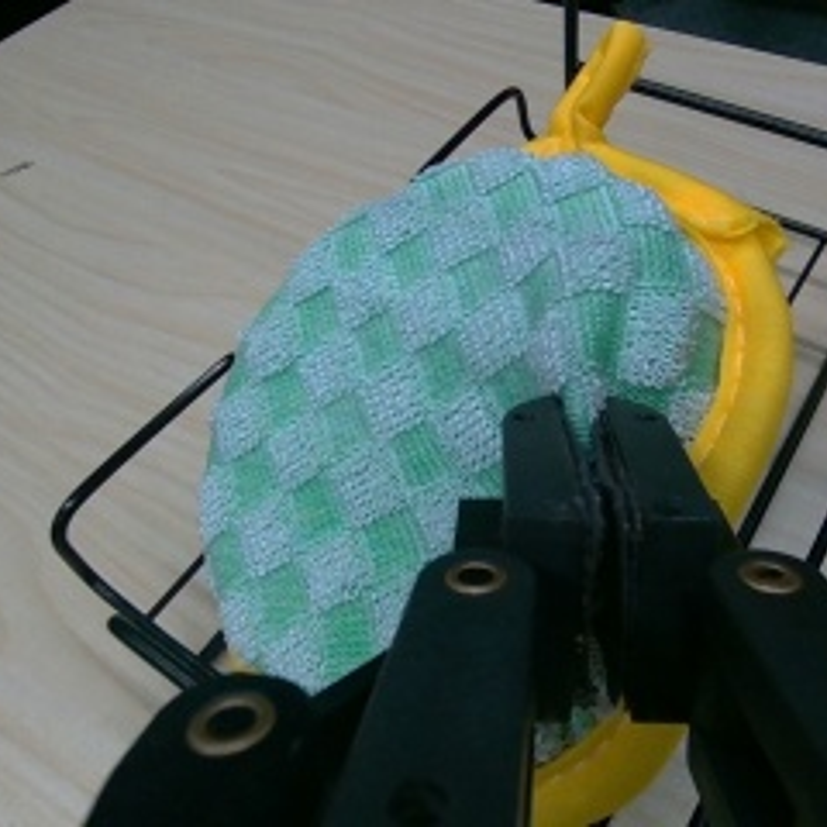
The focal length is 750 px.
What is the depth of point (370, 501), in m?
0.123
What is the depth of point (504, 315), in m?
0.119
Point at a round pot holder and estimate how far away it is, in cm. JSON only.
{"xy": [556, 270], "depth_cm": 11.6}
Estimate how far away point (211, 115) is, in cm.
35.0
